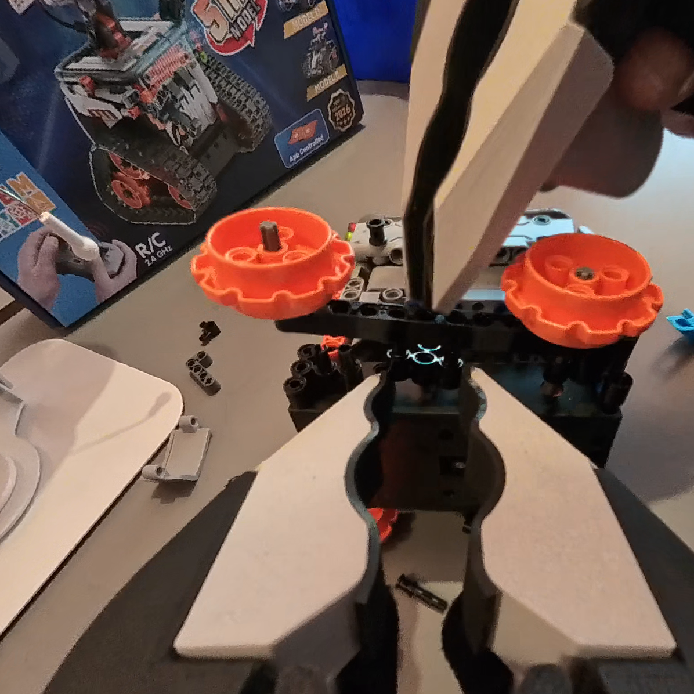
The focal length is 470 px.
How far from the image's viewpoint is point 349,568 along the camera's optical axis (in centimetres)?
6.9

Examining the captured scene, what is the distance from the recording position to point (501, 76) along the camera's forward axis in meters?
0.109

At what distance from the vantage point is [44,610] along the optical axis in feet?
0.808

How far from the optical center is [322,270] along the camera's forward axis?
5.06 inches

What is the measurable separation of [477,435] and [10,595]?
0.896 feet

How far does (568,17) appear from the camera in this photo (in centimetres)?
9.5

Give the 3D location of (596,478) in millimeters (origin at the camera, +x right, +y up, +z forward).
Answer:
(49, -26, 81)

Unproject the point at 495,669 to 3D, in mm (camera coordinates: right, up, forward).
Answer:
(60, -129, 160)

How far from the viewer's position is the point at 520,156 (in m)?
0.106

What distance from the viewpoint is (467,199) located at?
11.5 cm

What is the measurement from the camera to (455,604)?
0.596 ft

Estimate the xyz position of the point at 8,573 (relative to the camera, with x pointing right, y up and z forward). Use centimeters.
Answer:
(-17.2, -12.2, 26.4)

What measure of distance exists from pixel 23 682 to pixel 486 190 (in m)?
0.286

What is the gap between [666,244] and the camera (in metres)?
0.283

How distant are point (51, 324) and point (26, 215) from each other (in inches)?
2.92

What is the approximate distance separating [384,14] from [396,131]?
108 mm
